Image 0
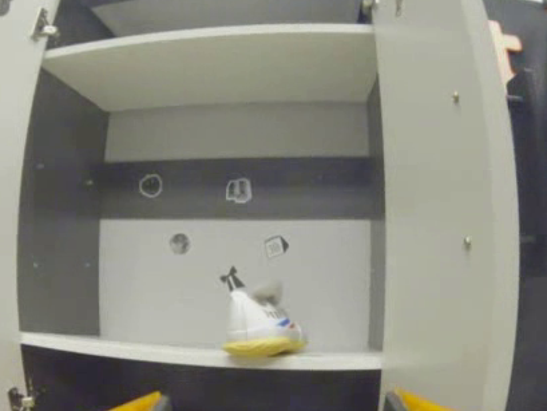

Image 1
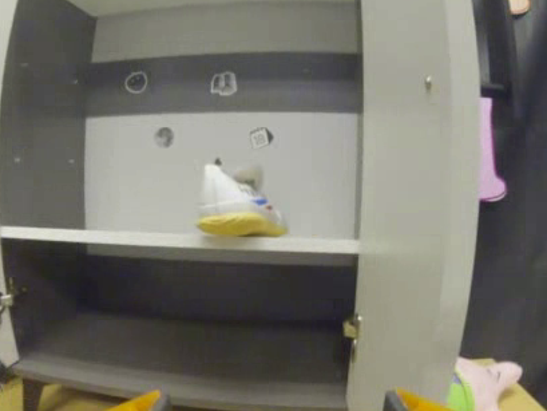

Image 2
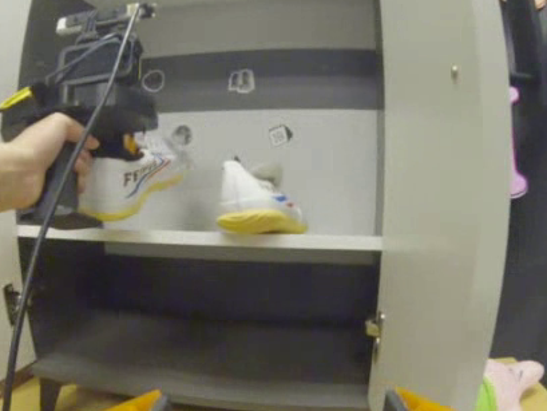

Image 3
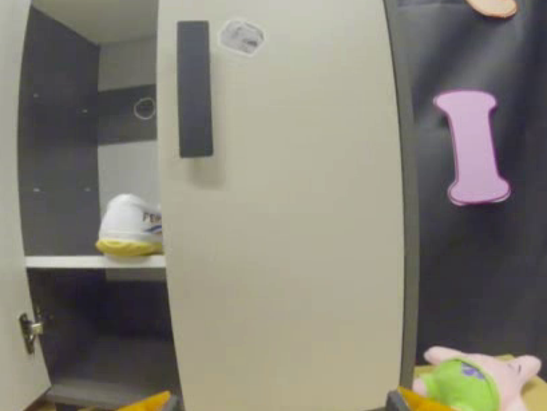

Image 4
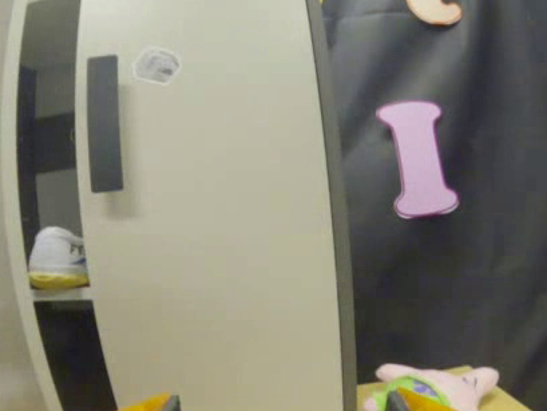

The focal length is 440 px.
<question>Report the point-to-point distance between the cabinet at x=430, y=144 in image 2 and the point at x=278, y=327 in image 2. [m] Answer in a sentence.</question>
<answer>Going straight from the cabinet at x=430, y=144 in image 2 to the point at x=278, y=327 in image 2 covers 0.479 meters.</answer>
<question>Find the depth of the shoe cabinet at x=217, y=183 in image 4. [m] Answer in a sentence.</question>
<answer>The estimated depth of the shoe cabinet at x=217, y=183 in image 4 from the camera is 0.418 meters.</answer>
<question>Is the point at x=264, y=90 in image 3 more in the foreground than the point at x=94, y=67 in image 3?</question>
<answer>yes</answer>
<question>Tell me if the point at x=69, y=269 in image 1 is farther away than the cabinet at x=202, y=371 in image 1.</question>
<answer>yes</answer>
